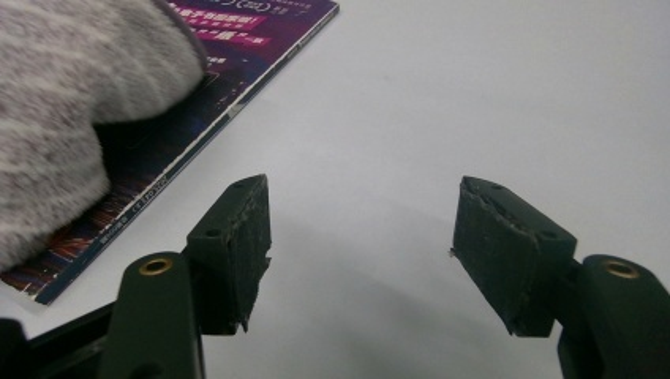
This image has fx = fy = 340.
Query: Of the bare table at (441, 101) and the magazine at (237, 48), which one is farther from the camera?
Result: magazine
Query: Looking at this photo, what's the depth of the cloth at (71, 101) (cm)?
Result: 12.8
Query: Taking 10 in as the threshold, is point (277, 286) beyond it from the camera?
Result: nope
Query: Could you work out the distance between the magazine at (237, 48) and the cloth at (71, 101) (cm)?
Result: 12.0
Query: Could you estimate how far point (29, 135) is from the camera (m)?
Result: 0.121
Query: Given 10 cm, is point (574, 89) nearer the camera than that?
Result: nope
